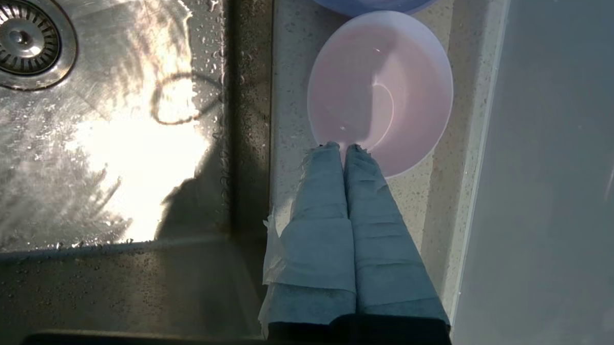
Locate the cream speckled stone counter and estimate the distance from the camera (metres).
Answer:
(286, 118), 0.269 metres

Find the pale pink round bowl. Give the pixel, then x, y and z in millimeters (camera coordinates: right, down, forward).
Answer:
(389, 87), at (71, -73, 287)

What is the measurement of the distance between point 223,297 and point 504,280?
11.16 inches

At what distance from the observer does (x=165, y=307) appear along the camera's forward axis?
1.172 feet

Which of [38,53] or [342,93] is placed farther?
[38,53]

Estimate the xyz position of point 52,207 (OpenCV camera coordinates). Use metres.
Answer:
(-0.327, 0.045, 0.424)

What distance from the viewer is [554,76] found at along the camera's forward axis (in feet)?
0.762

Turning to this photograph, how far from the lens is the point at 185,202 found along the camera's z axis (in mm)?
469

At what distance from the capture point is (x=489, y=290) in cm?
29.1

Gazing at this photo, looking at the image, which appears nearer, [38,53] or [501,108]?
[501,108]

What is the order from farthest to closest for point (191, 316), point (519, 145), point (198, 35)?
point (198, 35)
point (191, 316)
point (519, 145)

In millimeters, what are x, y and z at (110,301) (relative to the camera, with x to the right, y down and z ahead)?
(-215, 141, 361)

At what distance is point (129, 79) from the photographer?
419 mm

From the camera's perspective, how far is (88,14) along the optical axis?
0.394 m

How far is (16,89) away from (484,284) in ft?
1.786

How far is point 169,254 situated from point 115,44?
0.277 meters

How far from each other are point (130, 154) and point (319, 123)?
30.5 cm

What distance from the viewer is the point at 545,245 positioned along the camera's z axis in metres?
0.243

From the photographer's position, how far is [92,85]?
1.341 ft
